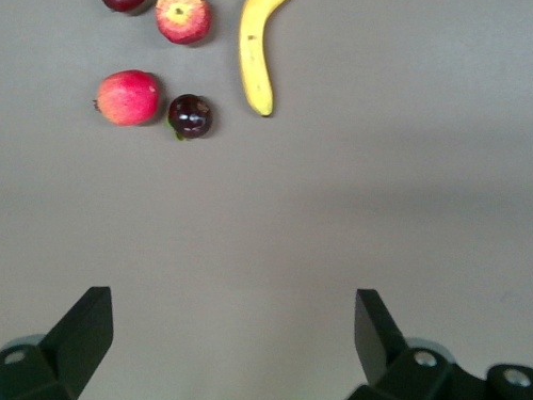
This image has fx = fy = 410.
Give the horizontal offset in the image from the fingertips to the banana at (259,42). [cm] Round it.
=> Right 1 cm
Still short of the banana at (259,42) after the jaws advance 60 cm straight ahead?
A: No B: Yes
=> A
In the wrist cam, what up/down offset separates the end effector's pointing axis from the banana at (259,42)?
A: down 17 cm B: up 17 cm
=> B
